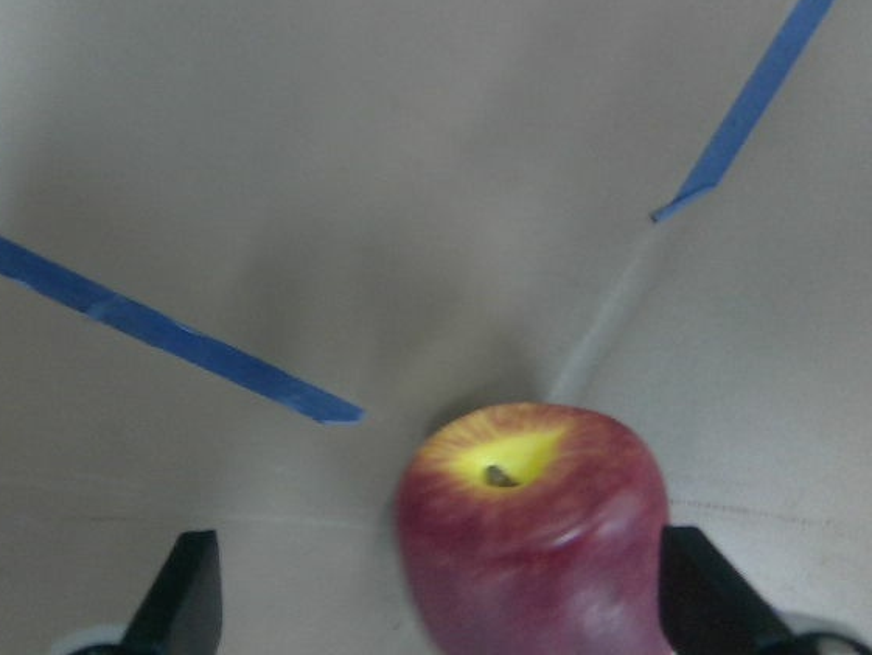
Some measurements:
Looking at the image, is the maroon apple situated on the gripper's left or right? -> Right.
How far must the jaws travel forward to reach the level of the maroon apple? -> 2.9 centimeters.
